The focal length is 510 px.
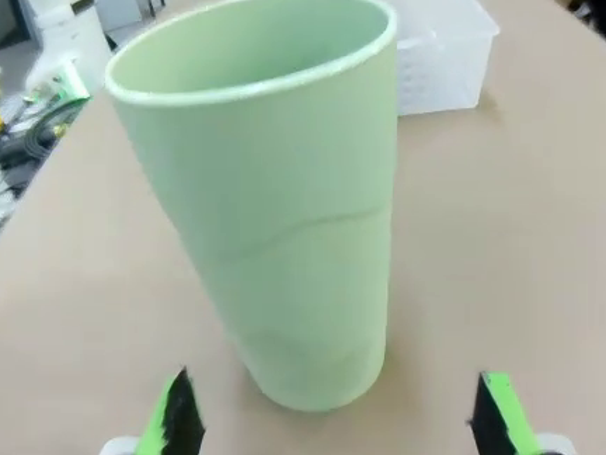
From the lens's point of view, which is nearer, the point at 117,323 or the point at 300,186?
the point at 300,186

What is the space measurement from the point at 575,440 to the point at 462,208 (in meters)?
0.161

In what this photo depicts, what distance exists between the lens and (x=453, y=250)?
279mm

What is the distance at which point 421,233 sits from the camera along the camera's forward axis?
0.293 metres

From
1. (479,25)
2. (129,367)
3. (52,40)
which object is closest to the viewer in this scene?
(129,367)

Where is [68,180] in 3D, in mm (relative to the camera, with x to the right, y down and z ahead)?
(-202, -40, 404)

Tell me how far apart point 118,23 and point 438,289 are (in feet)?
13.217

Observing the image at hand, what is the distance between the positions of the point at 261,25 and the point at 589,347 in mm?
206

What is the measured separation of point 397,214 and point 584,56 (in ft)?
1.041

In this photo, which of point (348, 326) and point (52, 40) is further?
point (52, 40)

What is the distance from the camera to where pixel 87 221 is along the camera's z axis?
355 mm

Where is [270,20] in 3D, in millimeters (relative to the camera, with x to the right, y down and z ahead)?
(-12, -74, 171)

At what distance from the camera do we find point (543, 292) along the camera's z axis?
9.67 inches

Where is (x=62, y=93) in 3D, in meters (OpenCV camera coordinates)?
(-0.432, -0.238, 0.819)

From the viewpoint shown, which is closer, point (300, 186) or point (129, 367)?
point (300, 186)

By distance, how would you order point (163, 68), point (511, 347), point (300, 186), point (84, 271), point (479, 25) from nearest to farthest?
point (300, 186), point (163, 68), point (511, 347), point (84, 271), point (479, 25)

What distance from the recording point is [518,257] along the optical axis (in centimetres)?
26.8

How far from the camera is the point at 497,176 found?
12.75 inches

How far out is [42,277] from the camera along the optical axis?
31.5cm

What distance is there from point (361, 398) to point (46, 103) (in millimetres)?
816

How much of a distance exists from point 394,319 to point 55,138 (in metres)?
0.696

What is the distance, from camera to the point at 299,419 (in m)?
0.217

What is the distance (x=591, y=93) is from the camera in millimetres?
392
